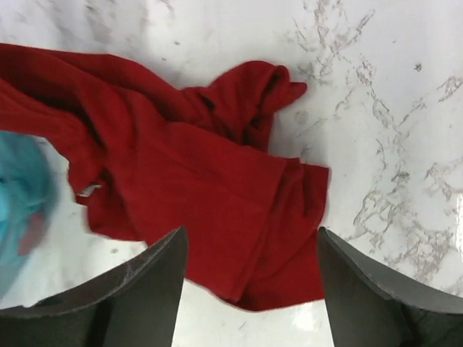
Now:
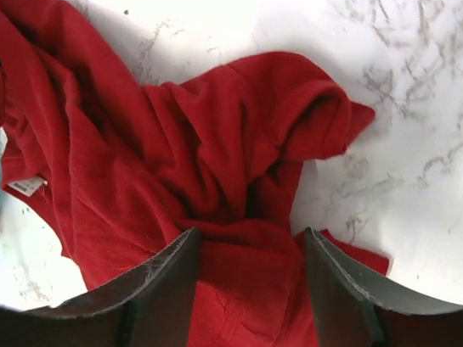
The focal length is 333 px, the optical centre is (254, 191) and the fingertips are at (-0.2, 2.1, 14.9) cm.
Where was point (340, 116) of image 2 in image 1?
[286, 83]
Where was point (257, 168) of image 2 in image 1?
[246, 118]
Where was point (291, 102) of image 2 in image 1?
[261, 79]
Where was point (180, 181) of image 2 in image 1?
[206, 125]
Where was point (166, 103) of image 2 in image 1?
[195, 94]
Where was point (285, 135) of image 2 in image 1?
[259, 98]
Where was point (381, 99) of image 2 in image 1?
[308, 78]
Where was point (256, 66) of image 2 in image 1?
[241, 68]
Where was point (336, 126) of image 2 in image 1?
[286, 89]
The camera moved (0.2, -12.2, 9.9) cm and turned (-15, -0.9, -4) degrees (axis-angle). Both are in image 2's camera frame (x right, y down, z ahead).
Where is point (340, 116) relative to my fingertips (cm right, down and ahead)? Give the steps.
Same point in image 1: (286, 83)
Lens distortion: small
Without the rotation = (286, 83) rotated by (15, 0.9, 4) degrees = (308, -22)
Shift in y = -22 - 116 = -138 px
Pixels from centre = -22 - 191 = -213 px
Depth = (focal length × move down - pixels from centre × move ahead) / shift = (333 × (-12.2) - (-213) × 9.9) / (-138) = (-4062.6 - (-2108.7)) / (-138) = -1953.9 / (-138) = 14.2 cm
Right of the camera = (x - centre x) × depth / focal length = (340 - 254) × 14.2 / 333 = 3.7 cm
Down from the camera = (y - centre y) × depth / focal length = (116 - 191) × 14.2 / 333 = -3.2 cm
Offset = (right, down, depth) - fingertips = (3.7, -3.2, 14.2) - (-0.2, 2.1, 14.9) = (3.9, -5.3, -0.7) cm
Between the fingers? no
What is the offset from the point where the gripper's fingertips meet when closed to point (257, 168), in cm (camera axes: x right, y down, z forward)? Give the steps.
Same point in image 1: (246, 118)
Lens distortion: small
Without the rotation = (246, 118) rotated by (15, 0.9, 4) degrees = (260, 18)
Shift in y = 18 - 168 = -150 px
Pixels from centre = 18 - 191 = -173 px
Depth = (focal length × move down - pixels from centre × move ahead) / shift = (333 × (-12.2) - (-173) × 9.9) / (-150) = (-4062.6 - (-1712.7)) / (-150) = -2349.9 / (-150) = 15.7 cm
Right of the camera = (x - centre x) × depth / focal length = (257 - 254) × 15.7 / 333 = 0.1 cm
Down from the camera = (y - centre y) × depth / focal length = (168 - 191) × 15.7 / 333 = -1.1 cm
Offset = (right, down, depth) - fingertips = (0.1, -1.1, 15.7) - (-0.2, 2.1, 14.9) = (0.3, -3.2, 0.8) cm
Between the fingers? no
